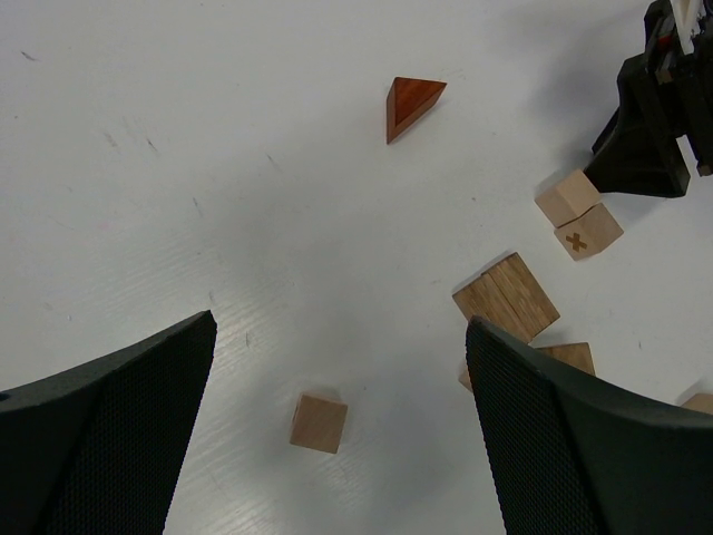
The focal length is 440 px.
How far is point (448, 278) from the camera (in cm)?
33.4
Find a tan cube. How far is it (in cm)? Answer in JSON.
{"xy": [585, 236], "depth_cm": 33.0}
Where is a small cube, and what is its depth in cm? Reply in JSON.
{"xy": [320, 417], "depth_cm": 27.0}
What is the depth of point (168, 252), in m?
0.302
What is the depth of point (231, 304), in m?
0.302
